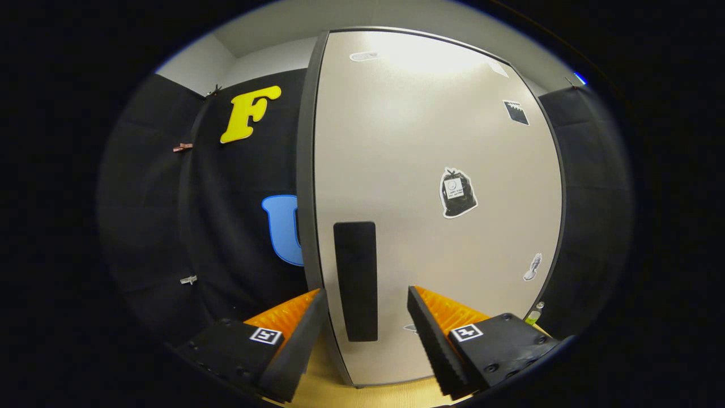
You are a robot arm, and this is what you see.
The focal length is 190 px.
If I'm looking through this camera, how far away is pixel 259,95, in meters? Roughly is fine. Approx. 0.55 meters
camera to pixel 305,211 distance pls
I need it in meters. Roughly is fine. Approx. 0.18 meters
how far pixel 225,200 from pixel 259,95
I need it in meters. Roughly is fine. Approx. 0.54 meters
How far off is pixel 305,211 from pixel 248,284, in meters? Roughly is fine. Approx. 0.69 meters
Tell me the distance from the camera to pixel 248,284. I need it in meters. Roughly is fine. Approx. 0.60 meters
